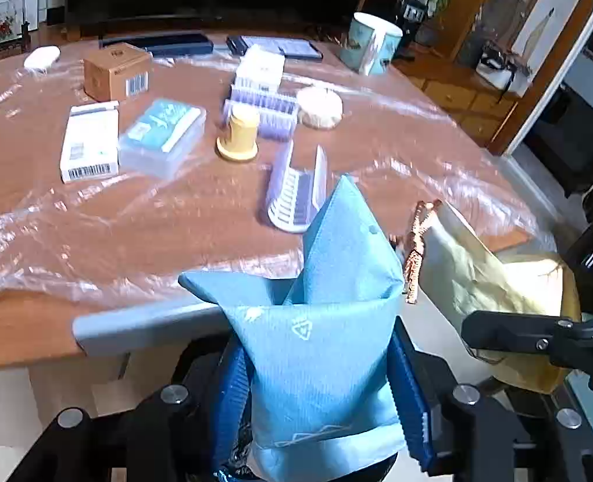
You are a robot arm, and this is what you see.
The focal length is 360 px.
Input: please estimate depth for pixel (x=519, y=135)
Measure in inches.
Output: The distance between the lens and pixel (x=519, y=135) is 86.8 in.
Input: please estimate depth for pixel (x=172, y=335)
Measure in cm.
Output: The z-distance from the camera to pixel (x=172, y=335) is 20.3 cm.
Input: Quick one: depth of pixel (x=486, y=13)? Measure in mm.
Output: The distance between the lens and pixel (x=486, y=13) is 1764 mm.
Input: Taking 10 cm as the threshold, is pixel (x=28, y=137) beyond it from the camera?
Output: Yes.
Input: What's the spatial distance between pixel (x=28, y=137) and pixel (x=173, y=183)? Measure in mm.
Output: In the real scene, pixel (x=28, y=137) and pixel (x=173, y=183) are separated by 173 mm, point to point.
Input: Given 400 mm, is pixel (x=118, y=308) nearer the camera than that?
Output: Yes.
